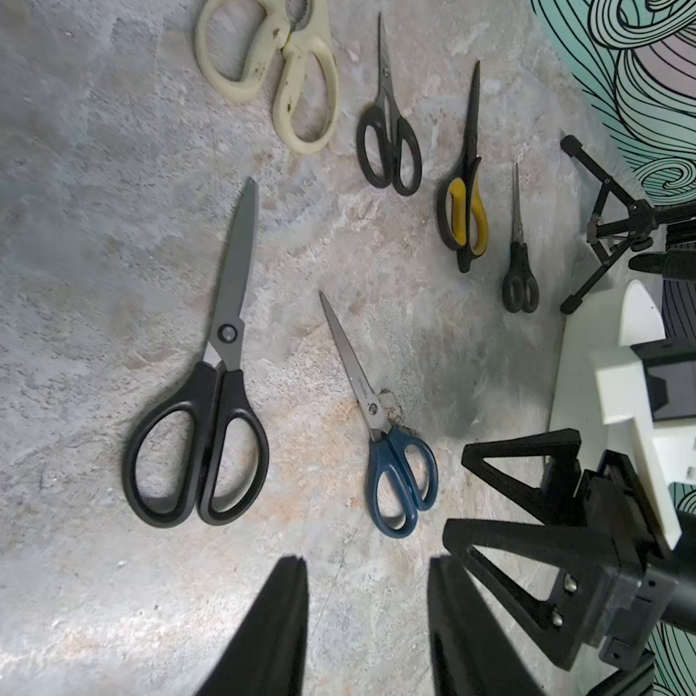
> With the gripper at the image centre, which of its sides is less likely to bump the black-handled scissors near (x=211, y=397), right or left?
right
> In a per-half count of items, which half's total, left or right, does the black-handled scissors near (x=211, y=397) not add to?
right
